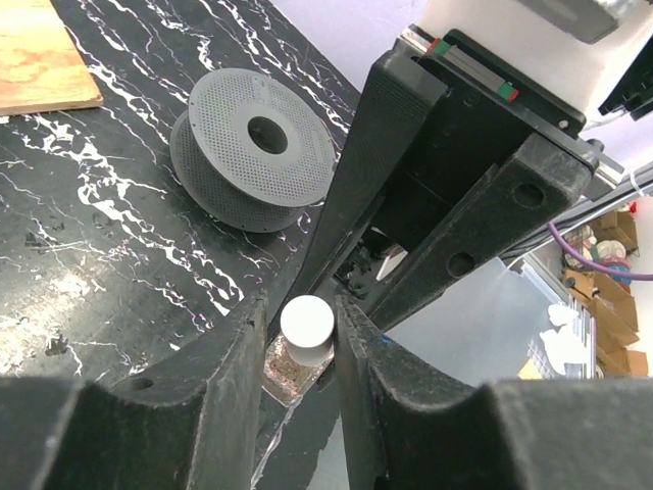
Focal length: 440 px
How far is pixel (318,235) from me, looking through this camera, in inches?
Close to 6.5 inches.
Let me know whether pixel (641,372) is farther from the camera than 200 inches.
No
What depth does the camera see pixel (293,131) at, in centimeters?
Maybe 55.9 centimeters.
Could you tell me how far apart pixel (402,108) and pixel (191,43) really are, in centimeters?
It comes to 58.5 centimeters.
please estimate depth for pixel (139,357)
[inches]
Around 15.5 inches.
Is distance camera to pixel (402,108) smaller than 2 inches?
No
